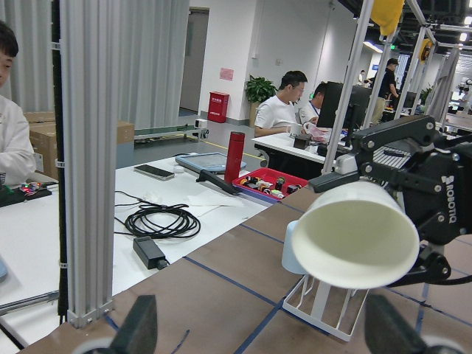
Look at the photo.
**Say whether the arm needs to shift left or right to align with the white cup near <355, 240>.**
For the white cup near <355, 240>, it's right.

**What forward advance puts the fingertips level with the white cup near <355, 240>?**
Close to 10.8 centimeters.

